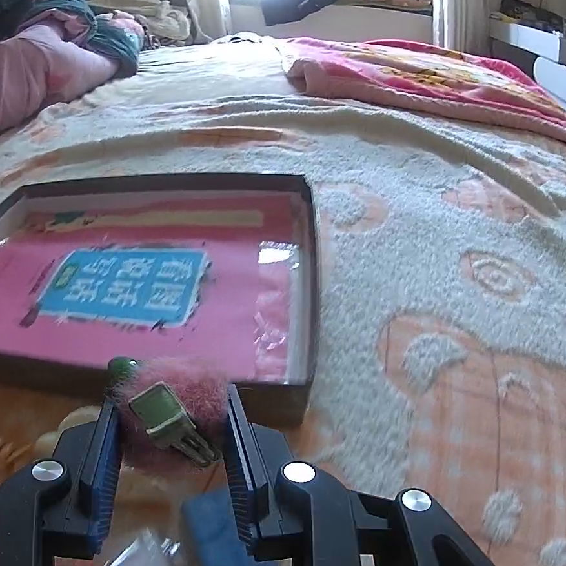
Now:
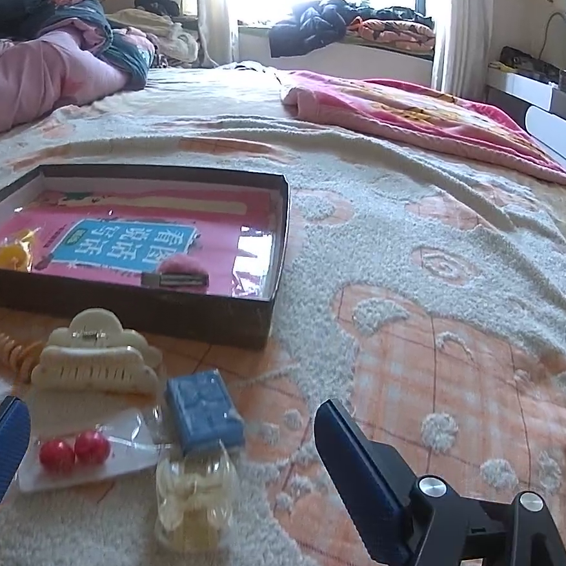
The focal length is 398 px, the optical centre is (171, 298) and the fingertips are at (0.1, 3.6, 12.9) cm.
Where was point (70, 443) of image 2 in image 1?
out of view
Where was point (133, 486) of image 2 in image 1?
out of view
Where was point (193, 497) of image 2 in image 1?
out of view
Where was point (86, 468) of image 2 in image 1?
out of view
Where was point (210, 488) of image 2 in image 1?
out of view
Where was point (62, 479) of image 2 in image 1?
out of view
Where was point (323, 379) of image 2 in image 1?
[373, 462]
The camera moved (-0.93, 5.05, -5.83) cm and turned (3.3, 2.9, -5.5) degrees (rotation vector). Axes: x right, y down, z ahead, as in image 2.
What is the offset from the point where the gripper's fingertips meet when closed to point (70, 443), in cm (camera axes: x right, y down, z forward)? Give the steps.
Same point in image 1: out of view, so can't triangulate
Estimated depth ≈ 17.8 cm
Right of the camera ≈ -4.9 cm
Down from the camera ≈ 7.0 cm
Offset = (right, down, depth) - fingertips = (-4.9, 7.0, 17.8) - (0.1, 3.6, 12.9) = (-5.0, 3.4, 4.9) cm
Is that point where the fingertips would close? no
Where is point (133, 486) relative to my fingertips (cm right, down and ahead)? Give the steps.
Same point in image 1: out of view, so can't triangulate
Estimated depth ≈ 17.3 cm
Right of the camera ≈ -1.8 cm
Down from the camera ≈ 9.0 cm
Offset = (right, down, depth) - fingertips = (-1.8, 9.0, 17.3) - (0.1, 3.6, 12.9) = (-1.9, 5.4, 4.4) cm
Is that point where the fingertips would close? no
